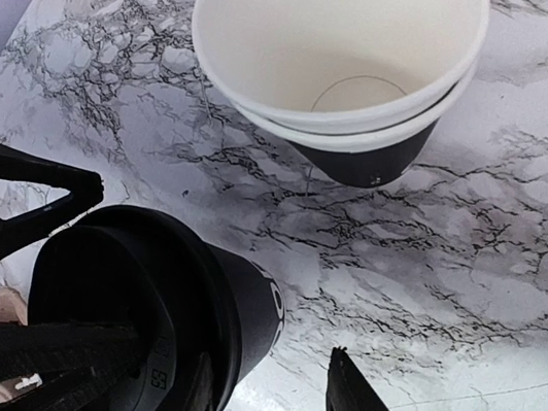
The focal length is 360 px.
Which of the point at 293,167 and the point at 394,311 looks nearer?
the point at 394,311

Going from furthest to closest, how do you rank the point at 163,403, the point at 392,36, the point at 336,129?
the point at 392,36, the point at 336,129, the point at 163,403

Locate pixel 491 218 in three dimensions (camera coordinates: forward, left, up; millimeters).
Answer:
(175, -123, -9)

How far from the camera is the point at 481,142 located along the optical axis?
7.21 inches

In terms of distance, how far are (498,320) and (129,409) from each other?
18.3 cm

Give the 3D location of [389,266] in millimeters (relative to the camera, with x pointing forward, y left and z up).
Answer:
(189, -64, -34)

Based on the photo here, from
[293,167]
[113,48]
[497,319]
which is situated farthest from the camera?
[113,48]

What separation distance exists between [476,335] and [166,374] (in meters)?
0.16

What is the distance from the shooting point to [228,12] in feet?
0.35

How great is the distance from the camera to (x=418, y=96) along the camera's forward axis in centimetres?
7.5

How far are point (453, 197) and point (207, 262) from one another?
14.7 cm

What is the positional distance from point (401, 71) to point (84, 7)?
1.234 feet

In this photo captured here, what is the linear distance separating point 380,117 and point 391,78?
118 millimetres

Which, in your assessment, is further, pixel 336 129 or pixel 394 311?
pixel 394 311

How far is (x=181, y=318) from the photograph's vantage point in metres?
0.09

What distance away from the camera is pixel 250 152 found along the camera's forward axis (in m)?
0.23

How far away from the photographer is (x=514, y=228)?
0.17m

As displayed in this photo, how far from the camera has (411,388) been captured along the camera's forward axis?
0.561 feet

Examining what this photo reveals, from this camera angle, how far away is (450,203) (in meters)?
0.18

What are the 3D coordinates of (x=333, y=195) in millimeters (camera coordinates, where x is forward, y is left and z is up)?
(206, -35, 6)

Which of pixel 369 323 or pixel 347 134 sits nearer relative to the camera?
pixel 347 134

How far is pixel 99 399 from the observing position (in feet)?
0.32
